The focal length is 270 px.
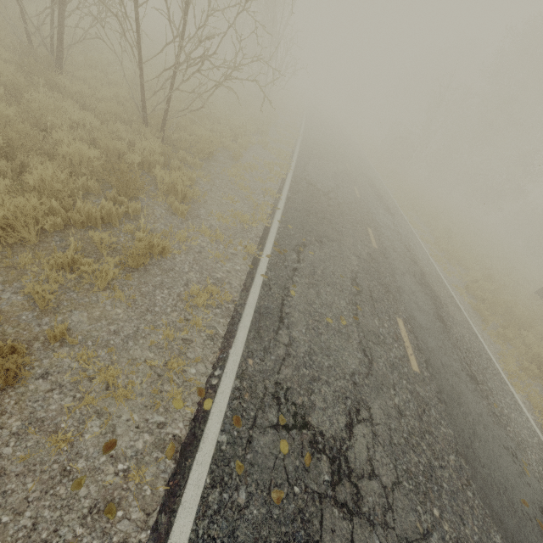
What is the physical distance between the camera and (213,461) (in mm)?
2926

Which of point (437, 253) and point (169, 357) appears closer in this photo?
point (169, 357)

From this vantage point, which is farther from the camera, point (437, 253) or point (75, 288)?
point (437, 253)

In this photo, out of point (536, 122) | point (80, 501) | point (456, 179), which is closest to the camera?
point (80, 501)

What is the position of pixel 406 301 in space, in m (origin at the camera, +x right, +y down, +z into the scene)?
(3.78, 0.84, 7.59)

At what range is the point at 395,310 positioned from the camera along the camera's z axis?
6.93m

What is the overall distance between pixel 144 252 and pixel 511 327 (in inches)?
475

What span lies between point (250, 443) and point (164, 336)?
1787 mm

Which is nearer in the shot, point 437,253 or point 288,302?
point 288,302

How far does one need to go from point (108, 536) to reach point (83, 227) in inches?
164

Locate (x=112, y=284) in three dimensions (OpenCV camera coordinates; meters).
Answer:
(-2.39, 0.20, 4.09)

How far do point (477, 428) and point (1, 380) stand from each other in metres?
7.19

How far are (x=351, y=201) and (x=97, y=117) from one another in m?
9.81

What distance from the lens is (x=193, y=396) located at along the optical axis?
3.42m

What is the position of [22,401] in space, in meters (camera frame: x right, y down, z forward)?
(-2.47, 1.29, 2.70)

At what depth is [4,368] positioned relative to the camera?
2594 millimetres

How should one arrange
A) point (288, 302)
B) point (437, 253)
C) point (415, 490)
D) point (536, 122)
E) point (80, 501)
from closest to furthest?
1. point (80, 501)
2. point (415, 490)
3. point (288, 302)
4. point (437, 253)
5. point (536, 122)

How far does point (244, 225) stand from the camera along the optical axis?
7078 mm

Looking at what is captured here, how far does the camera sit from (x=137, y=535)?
7.81ft

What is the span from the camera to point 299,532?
9.10ft

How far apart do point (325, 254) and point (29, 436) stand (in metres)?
6.48

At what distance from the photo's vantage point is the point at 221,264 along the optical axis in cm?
555
